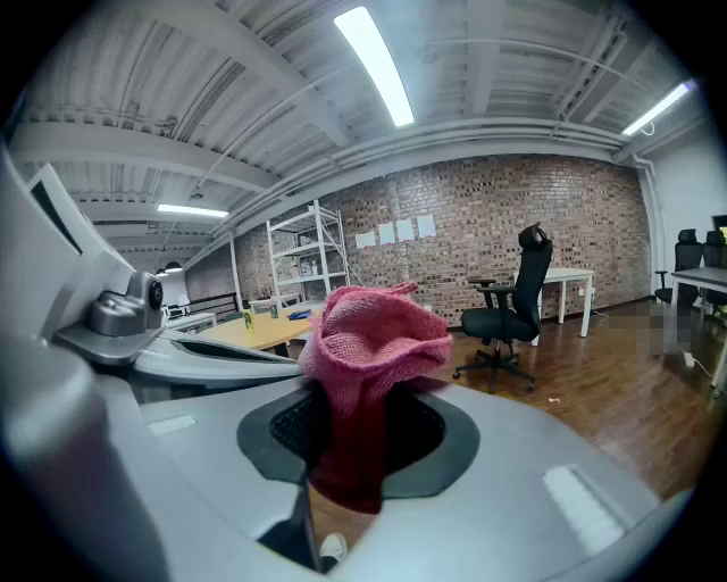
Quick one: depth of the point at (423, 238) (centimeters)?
about 221 cm
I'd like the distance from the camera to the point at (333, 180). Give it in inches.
about 101 in
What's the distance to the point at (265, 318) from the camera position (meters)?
about 1.31 m
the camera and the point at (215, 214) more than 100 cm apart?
yes
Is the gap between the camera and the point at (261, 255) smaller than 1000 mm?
no
